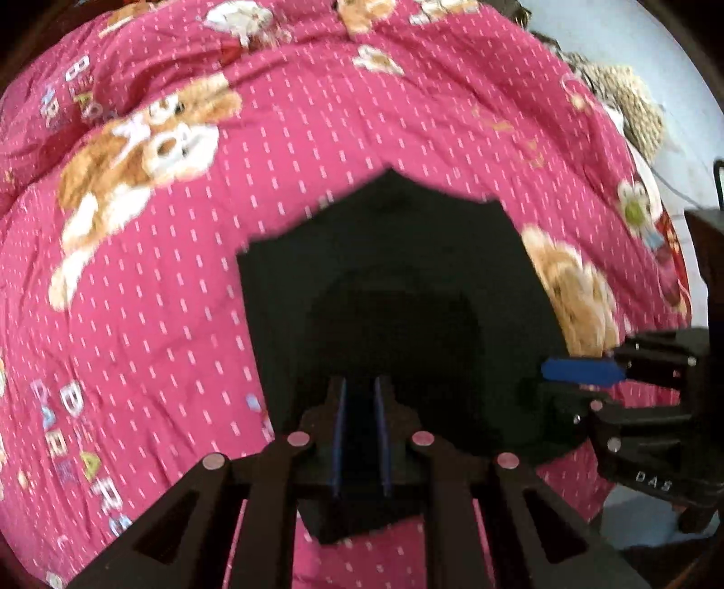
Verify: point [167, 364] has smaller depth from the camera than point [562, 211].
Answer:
yes
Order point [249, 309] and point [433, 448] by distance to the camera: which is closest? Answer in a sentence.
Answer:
The nearer one is point [433, 448].
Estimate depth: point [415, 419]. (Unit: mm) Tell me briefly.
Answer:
Close to 89 mm.
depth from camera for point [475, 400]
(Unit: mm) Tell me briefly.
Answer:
Around 149 mm.
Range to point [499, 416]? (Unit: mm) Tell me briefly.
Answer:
148 mm, roughly.
